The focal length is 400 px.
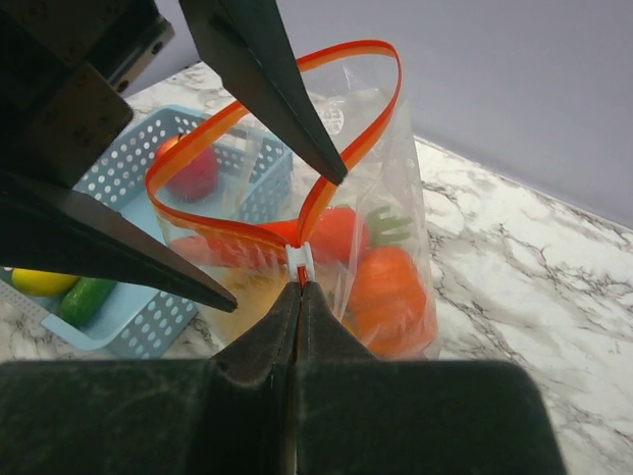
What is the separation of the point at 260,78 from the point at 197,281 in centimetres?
7.1

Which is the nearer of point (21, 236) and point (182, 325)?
point (21, 236)

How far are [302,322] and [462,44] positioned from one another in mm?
485

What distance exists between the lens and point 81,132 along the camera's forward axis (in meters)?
0.134

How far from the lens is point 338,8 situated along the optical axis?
0.565 m

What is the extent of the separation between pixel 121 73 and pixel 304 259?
93 millimetres

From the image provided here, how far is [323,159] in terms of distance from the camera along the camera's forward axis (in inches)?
6.00

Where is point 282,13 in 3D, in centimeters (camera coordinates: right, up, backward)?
(-5.4, 36.1, -64.4)

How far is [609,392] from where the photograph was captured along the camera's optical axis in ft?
1.110

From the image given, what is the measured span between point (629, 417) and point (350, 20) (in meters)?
0.558

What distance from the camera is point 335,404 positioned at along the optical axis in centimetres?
3.2

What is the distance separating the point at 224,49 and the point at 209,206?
1.311ft

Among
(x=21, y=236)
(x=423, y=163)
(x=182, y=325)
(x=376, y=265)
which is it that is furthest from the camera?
(x=423, y=163)

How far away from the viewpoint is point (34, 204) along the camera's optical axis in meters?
0.098

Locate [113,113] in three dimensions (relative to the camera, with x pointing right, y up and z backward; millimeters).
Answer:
(-72, 44, -142)

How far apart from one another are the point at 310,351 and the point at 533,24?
0.471 m

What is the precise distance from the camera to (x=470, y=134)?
1.774ft

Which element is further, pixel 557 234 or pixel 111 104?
pixel 557 234

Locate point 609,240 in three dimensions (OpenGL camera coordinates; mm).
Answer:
(333, -3, -447)

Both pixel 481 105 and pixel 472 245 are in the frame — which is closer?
pixel 472 245

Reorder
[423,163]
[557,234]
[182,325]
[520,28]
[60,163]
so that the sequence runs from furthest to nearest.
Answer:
[423,163], [557,234], [520,28], [182,325], [60,163]

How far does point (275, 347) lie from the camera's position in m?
0.087

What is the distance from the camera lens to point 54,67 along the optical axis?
0.112m
